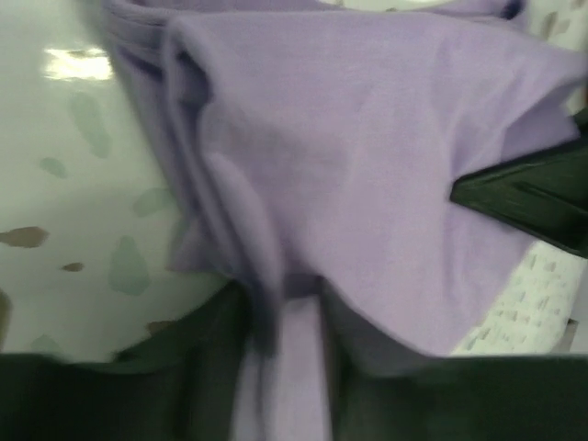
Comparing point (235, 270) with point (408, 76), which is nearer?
point (235, 270)

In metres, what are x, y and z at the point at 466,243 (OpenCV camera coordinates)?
(0.104, 0.013, 0.223)

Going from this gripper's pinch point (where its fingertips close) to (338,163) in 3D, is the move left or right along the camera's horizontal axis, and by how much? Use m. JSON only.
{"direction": "right", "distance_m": 0.025}

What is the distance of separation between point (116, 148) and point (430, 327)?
0.20 metres

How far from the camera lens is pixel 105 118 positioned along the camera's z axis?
10.1cm

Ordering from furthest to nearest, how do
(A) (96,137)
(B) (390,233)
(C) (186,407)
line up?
(B) (390,233), (A) (96,137), (C) (186,407)

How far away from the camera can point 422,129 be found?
178mm

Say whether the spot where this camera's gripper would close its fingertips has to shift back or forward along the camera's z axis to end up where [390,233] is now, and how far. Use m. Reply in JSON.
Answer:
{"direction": "forward", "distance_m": 0.038}

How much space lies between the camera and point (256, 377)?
6.18 inches

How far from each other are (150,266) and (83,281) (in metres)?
0.02

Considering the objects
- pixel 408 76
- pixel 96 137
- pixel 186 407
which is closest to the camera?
pixel 186 407

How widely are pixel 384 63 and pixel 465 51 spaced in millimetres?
51

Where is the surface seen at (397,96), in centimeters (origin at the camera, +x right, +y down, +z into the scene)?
(4.4, -5.8, 16.3)

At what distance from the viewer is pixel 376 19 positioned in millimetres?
145

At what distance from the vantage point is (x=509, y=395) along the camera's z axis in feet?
0.10

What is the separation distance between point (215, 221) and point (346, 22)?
9.1 cm

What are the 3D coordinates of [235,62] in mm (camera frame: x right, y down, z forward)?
(-21, -52, 114)

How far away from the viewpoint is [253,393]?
16.1 centimetres

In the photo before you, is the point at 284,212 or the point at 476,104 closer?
the point at 284,212

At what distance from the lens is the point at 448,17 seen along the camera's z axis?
16.5 cm

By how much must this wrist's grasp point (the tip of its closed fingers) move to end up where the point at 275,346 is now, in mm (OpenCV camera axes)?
(-2, 27, 2)

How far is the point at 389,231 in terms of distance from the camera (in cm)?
18.5

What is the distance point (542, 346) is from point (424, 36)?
640 mm

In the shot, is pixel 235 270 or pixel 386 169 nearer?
pixel 235 270

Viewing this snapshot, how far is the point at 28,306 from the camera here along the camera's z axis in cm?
10.2

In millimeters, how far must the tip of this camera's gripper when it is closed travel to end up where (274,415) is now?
67

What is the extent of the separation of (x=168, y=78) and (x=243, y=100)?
0.02 metres
